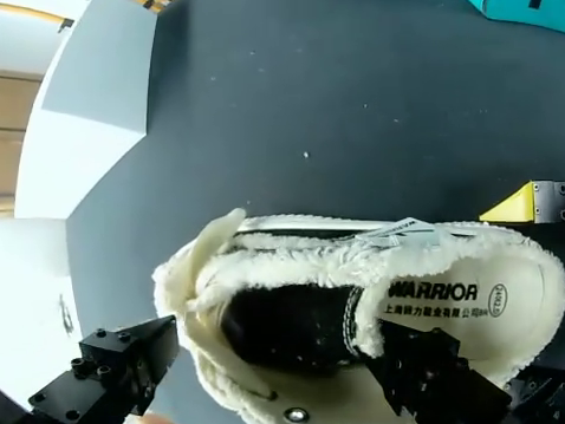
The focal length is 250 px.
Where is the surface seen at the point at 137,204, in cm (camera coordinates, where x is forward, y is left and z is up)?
(26.2, 17.1, 1.1)

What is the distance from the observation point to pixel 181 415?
22.0 centimetres

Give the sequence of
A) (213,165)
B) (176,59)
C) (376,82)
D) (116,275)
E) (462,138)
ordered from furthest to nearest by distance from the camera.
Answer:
1. (116,275)
2. (176,59)
3. (213,165)
4. (376,82)
5. (462,138)

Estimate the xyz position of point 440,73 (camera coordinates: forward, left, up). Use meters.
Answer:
(0.130, -0.111, 0.099)

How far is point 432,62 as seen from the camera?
0.433ft

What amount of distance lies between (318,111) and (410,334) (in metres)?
0.153

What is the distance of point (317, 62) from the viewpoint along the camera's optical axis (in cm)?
17.2

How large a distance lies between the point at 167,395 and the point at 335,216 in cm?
30.2

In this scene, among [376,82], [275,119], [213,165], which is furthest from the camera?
[213,165]

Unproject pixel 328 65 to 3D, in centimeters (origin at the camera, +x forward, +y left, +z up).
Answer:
(16.9, -3.7, 11.4)

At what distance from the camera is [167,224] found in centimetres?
23.3

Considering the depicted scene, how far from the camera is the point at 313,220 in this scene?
0.153 meters

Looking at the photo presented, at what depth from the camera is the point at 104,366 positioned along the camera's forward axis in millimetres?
48

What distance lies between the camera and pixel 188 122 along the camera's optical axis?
23.0 centimetres

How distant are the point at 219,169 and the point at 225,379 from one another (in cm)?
16.3

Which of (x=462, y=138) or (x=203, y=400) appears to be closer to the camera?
(x=462, y=138)

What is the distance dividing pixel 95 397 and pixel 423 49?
9.80 inches

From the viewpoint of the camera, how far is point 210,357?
9.7 centimetres

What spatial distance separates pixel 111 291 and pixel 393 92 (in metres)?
0.408

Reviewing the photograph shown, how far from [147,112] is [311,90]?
21.8 cm

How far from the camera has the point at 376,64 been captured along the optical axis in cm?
15.2

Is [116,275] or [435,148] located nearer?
[435,148]
